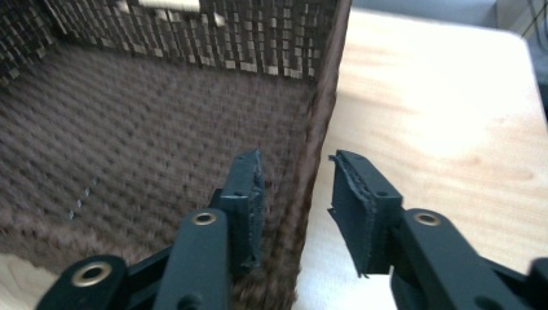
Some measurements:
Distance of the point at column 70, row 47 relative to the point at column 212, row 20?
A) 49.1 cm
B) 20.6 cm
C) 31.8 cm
B) 20.6 cm
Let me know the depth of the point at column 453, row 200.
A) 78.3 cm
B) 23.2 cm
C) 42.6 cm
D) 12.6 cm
B) 23.2 cm
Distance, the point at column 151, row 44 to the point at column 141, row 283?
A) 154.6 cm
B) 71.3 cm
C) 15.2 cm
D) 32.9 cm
D) 32.9 cm
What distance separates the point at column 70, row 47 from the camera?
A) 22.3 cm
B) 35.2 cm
B) 35.2 cm
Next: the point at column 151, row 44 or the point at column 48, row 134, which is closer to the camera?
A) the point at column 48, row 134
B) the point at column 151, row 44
A) the point at column 48, row 134
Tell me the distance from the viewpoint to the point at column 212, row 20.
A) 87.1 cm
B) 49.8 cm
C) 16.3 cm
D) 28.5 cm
D) 28.5 cm
